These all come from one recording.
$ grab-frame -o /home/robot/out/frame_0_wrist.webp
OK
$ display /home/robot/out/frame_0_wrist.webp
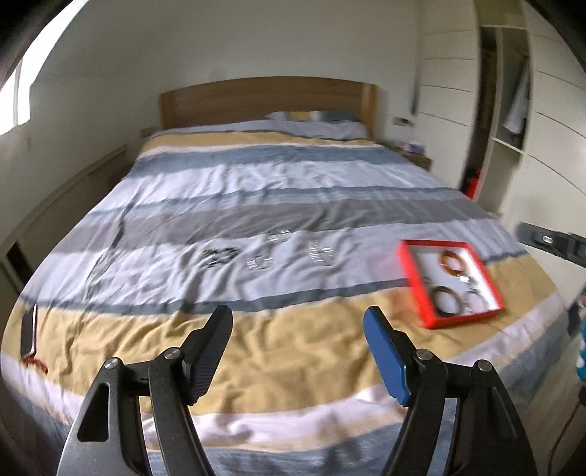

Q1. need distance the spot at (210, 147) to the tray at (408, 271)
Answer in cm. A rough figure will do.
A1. I get 128 cm.

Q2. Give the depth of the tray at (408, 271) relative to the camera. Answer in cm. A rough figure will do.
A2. Depth: 42 cm.

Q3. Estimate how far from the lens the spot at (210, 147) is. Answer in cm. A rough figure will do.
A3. About 121 cm.

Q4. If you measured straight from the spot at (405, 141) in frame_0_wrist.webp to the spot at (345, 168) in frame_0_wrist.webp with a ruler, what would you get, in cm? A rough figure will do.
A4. That's roughly 149 cm.

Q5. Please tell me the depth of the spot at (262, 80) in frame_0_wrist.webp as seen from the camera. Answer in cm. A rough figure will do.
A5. 142 cm, roughly.

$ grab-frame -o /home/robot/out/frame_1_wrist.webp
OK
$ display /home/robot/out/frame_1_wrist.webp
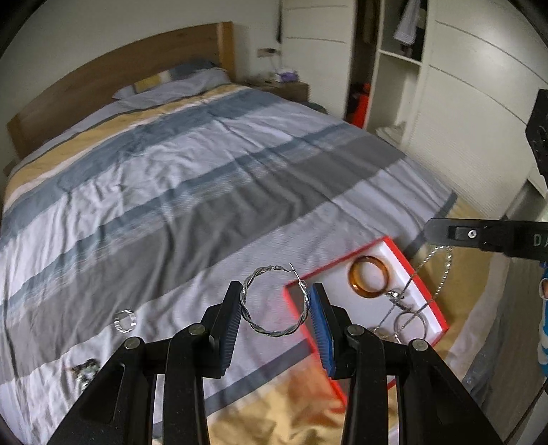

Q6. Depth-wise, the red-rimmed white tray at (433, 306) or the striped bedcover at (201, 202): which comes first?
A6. The red-rimmed white tray, I think.

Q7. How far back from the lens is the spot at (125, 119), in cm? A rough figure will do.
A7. 89 cm or so.

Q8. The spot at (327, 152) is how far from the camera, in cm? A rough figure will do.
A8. The spot at (327, 152) sits about 58 cm away.

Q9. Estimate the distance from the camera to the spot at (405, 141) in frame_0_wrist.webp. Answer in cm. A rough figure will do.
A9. Close to 190 cm.

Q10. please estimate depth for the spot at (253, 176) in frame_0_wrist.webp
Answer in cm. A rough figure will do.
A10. The camera is 82 cm from the spot at (253, 176) in frame_0_wrist.webp.

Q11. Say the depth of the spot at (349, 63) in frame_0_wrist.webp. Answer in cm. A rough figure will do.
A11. About 142 cm.

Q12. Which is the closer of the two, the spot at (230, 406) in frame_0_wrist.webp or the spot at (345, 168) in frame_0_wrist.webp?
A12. The nearer one is the spot at (230, 406) in frame_0_wrist.webp.

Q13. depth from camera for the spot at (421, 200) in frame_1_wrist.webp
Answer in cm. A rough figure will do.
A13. It's roughly 45 cm from the lens.

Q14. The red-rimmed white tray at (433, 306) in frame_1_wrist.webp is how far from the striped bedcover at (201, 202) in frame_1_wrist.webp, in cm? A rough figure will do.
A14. I'd say 49 cm.

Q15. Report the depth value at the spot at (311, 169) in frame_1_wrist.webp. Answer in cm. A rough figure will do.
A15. Roughly 53 cm.

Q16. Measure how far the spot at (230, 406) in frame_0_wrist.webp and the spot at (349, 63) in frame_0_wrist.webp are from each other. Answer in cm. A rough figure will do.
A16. Just about 222 cm.

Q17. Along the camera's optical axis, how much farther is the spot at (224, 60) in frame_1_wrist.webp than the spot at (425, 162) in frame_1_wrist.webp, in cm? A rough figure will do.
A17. 25 cm behind.

